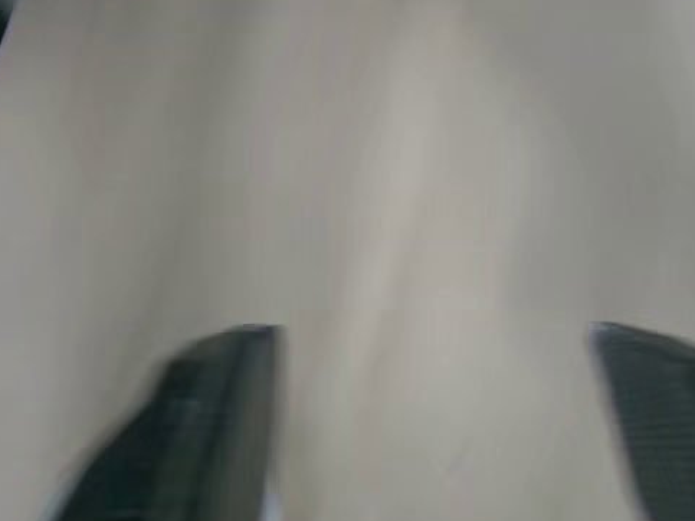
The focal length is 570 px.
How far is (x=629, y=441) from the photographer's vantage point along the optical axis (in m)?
0.087

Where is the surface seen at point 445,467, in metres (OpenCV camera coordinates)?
(0.032, 0.067, 0.178)

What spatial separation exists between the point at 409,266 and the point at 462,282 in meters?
0.020

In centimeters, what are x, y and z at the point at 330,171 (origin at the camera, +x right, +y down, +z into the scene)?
(-0.6, -3.2, 20.6)

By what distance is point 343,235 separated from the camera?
20.0cm

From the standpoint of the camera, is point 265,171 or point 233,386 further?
point 265,171

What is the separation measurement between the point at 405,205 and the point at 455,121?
39mm

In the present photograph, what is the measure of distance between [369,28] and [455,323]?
120mm

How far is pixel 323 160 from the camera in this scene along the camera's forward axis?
20.7 centimetres

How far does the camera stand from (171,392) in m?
0.068

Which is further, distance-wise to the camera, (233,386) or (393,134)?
(393,134)

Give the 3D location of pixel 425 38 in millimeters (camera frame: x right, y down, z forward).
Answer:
(31, -87, 222)

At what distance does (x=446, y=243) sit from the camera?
200mm

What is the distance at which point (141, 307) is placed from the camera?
0.192m

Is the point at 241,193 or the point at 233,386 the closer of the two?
the point at 233,386

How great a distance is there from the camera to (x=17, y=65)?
0.214 metres

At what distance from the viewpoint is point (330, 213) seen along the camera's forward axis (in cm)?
20.2

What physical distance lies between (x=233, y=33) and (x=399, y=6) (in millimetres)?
66

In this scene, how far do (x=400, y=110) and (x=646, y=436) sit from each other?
15.9 centimetres

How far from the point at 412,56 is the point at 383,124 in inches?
1.24

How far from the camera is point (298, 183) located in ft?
0.671
